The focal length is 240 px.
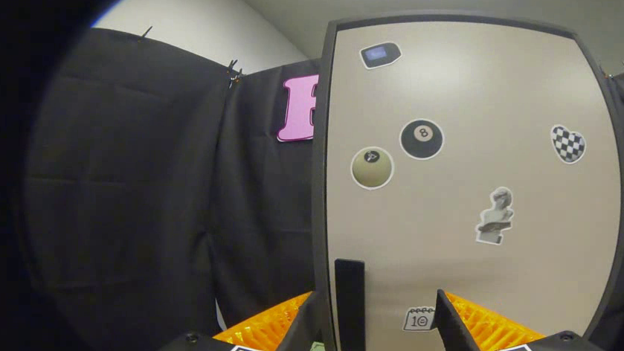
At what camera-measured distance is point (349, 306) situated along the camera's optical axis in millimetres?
209

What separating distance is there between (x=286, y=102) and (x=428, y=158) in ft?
3.137

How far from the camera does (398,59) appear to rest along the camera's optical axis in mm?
229

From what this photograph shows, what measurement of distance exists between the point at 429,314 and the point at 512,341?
0.161 m

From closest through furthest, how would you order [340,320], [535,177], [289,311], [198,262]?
[289,311] < [535,177] < [340,320] < [198,262]

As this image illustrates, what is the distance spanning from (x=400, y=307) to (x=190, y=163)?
107.0cm

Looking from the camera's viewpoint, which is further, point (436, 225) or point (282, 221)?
point (282, 221)

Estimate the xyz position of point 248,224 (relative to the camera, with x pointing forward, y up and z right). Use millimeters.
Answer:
(918, -214, -261)

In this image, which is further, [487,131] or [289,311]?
[487,131]

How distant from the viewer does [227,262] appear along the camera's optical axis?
2.931 feet

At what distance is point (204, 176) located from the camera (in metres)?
0.988

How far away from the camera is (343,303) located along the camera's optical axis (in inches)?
8.35

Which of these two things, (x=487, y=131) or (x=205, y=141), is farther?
(x=205, y=141)

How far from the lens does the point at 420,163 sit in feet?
0.677

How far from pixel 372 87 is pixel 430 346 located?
33.7 centimetres

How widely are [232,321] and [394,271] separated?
1.015m

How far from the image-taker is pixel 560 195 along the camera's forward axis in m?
0.134

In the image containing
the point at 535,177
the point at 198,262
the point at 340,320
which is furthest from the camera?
the point at 198,262

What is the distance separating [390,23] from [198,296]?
1.213 metres

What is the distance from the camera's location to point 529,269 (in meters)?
0.141

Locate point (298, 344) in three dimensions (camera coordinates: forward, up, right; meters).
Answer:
(0.092, -0.094, -0.014)

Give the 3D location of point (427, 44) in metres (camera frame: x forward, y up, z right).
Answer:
(0.216, 0.180, 0.119)

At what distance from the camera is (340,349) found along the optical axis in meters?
0.208
